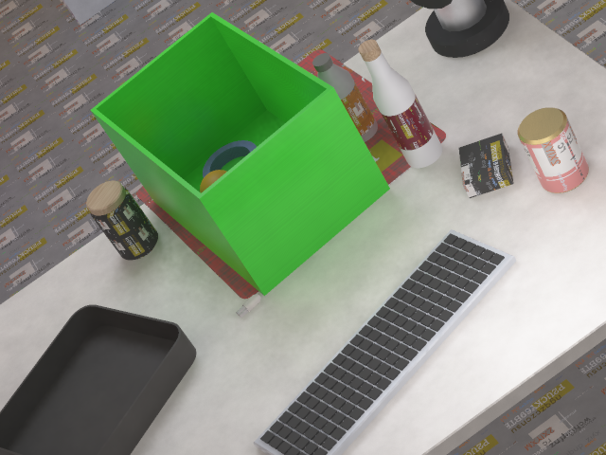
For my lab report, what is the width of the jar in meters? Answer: About 0.07 m.
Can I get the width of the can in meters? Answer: About 0.07 m.
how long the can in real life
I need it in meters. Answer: About 0.13 m.
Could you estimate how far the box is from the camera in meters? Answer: About 2.45 m.
